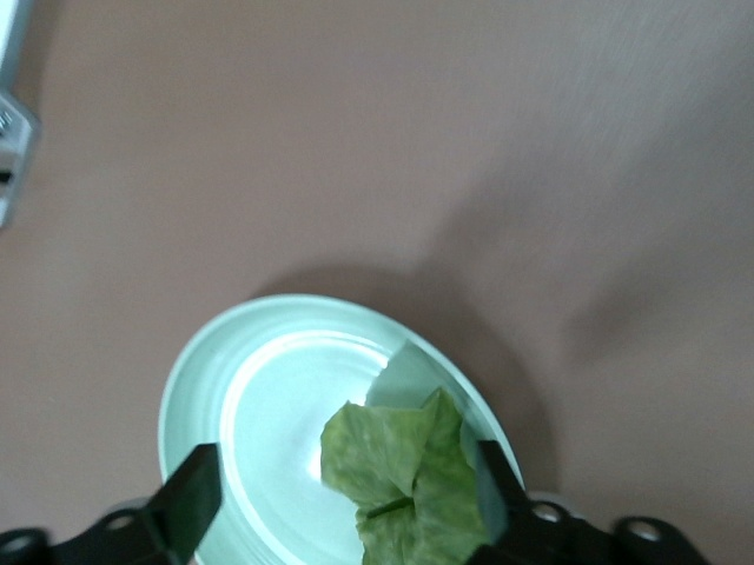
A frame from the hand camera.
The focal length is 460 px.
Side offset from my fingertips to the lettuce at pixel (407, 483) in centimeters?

2.1 cm right

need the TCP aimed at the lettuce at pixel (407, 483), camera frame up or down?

down

